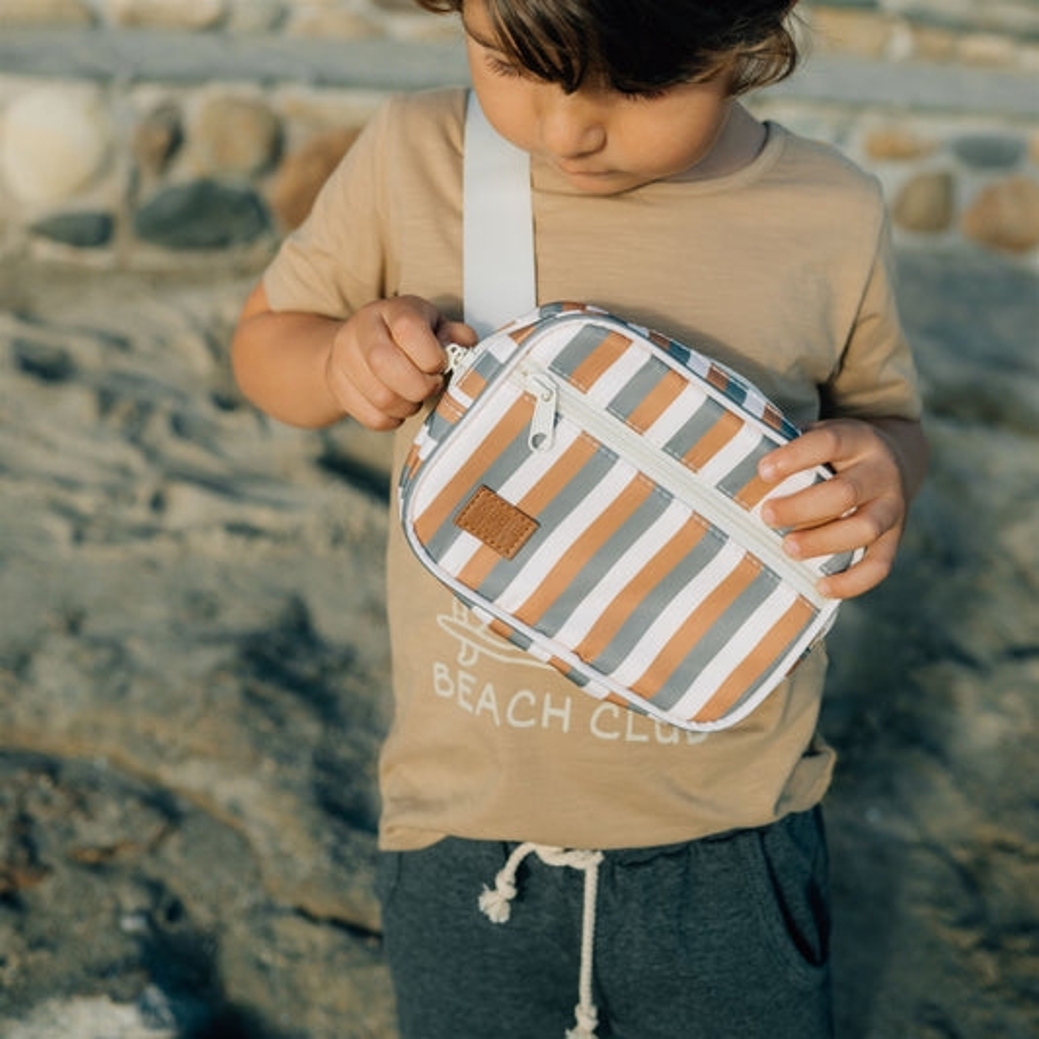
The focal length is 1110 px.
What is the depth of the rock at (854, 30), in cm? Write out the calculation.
Opposite edges: (808, 25), (892, 34)
Real span ≈ 28.7 cm
Apparent span = √((892 - 808)² + (34 - 25)²) = 84 px
Depth = focal length · real span / apparent span = 1110 · 28.7 / 84 = 379.2 cm
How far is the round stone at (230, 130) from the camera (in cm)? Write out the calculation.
Opposite edges: (190, 135), (281, 135)
Real span ≈ 28.1 cm
Apparent span = 281 - 190 = 91 px
Depth = focal length · real span / apparent span = 1110 · 28.1 / 91 = 342.8 cm
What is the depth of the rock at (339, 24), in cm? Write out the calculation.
Opposite edges: (286, 23), (381, 29)
Real span ≈ 29.9 cm
Apparent span = √((381 - 286)² + (29 - 23)²) = 95 px
Depth = focal length · real span / apparent span = 1110 · 29.9 / 95 = 349.4 cm
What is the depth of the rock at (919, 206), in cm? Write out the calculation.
Opposite edges: (892, 204), (955, 204)
Real span ≈ 22.5 cm
Apparent span = 955 - 892 = 63 px
Depth = focal length · real span / apparent span = 1110 · 22.5 / 63 = 396.4 cm
